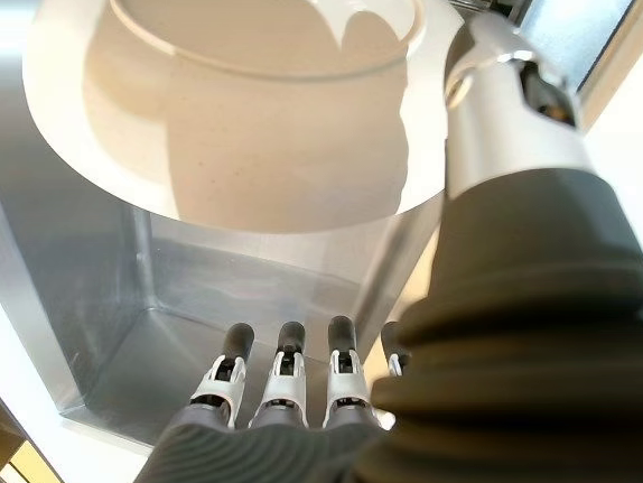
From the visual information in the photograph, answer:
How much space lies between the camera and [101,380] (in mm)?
560

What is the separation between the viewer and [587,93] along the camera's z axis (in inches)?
6.66

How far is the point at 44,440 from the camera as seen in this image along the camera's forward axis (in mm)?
592

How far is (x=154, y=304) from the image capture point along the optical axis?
0.67 meters

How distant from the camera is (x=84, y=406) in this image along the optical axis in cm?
53.8

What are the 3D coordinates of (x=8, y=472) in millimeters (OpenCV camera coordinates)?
(-522, 386, 554)

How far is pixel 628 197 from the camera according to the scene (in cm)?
19.6

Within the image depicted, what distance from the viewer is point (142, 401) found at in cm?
55.7

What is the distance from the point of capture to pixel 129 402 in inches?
21.72

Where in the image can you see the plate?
[247, 94]
